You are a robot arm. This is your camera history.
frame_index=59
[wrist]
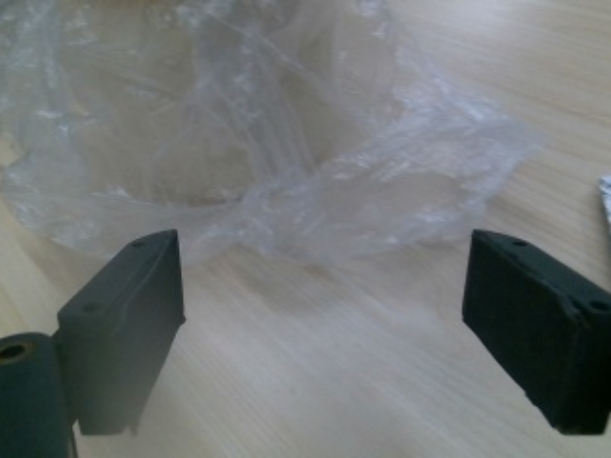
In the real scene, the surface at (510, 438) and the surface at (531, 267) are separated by 11 centimetres, point to point.
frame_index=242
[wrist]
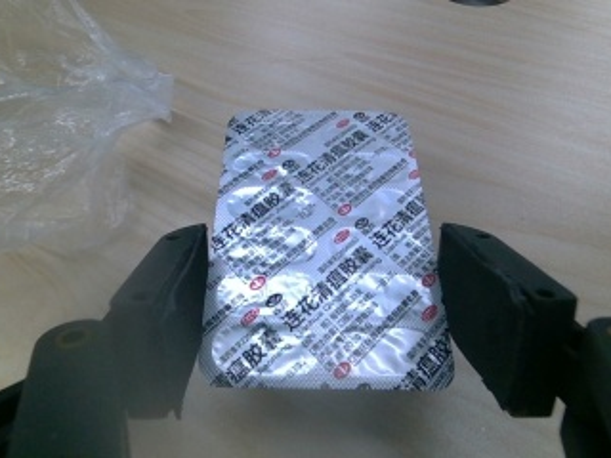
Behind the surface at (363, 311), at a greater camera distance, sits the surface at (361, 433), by 3 centimetres.
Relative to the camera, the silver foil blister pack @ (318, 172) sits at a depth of 10 centimetres.
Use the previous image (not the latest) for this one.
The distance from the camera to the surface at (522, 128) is 25 centimetres.
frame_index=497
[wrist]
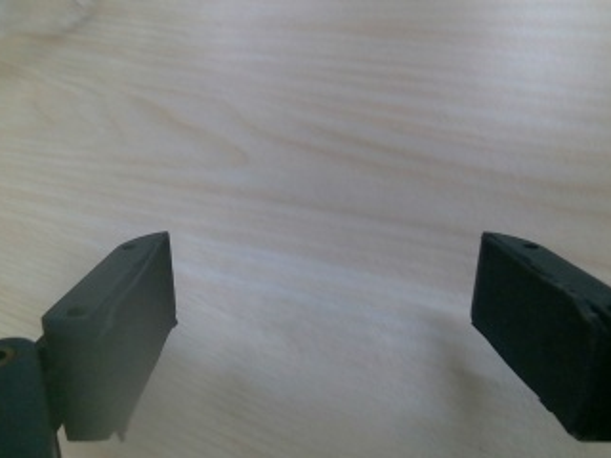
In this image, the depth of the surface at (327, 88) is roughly 18 centimetres.
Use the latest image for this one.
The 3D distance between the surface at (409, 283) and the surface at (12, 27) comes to 25 centimetres.
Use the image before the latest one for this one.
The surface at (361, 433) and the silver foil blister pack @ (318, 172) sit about 8 centimetres from each other.
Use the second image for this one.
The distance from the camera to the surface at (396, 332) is 8 centimetres.
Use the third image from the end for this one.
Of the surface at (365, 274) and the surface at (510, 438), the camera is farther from the surface at (365, 274).
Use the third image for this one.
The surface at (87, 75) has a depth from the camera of 20 centimetres.
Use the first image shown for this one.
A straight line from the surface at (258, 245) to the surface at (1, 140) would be 23 centimetres long.
